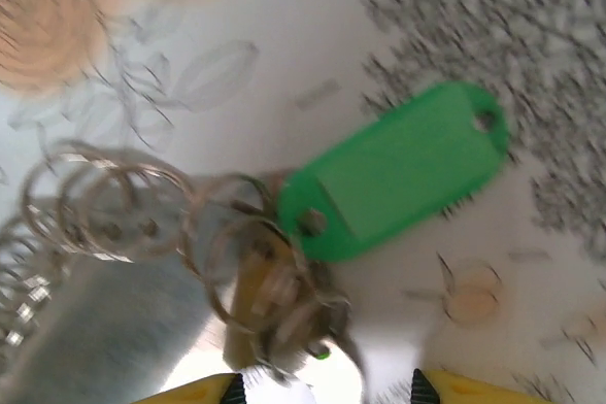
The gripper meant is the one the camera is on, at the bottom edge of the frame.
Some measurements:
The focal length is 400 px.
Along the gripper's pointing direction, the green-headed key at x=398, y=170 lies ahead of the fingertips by nine millimetres.
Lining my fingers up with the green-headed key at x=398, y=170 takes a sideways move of fourteen millimetres to the right.
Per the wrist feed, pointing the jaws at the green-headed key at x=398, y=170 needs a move up.
